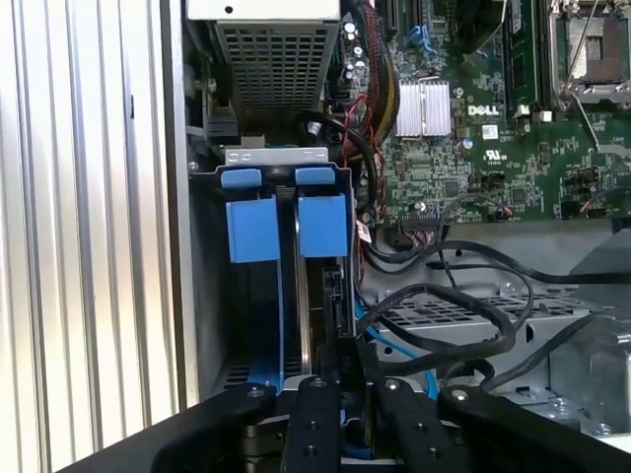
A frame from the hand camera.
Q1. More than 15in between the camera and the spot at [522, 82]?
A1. No

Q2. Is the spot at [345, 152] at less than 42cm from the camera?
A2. Yes

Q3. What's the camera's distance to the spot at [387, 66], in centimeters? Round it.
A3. The depth is 24cm.

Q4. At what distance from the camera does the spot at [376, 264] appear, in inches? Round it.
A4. Roughly 13in.

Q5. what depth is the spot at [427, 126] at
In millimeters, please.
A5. That's 310mm.

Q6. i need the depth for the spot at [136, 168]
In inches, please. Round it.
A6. I'd say 12in.

